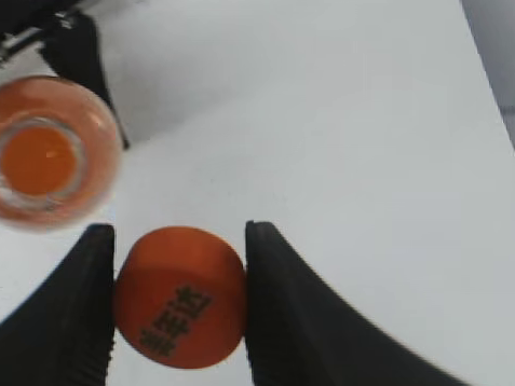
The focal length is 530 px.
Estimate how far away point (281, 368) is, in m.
0.085
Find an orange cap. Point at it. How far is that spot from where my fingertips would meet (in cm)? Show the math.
Where the fingertips would meet: at (182, 266), depth ≈ 12.1 cm
Orange cap: at (181, 295), depth ≈ 10.5 cm
Forward = object depth - fingertip depth = 10.5 - 12.1 = -1.6 cm
Right of the fingertips ≈ 0.0 cm
Down from the fingertips ≈ 0.3 cm
Straight-line distance = √(forward² + right² + down²) = √((-1.6)² + 0.0² + 0.3²) = 1.6 cm
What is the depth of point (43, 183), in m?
0.156
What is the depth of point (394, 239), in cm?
44.3
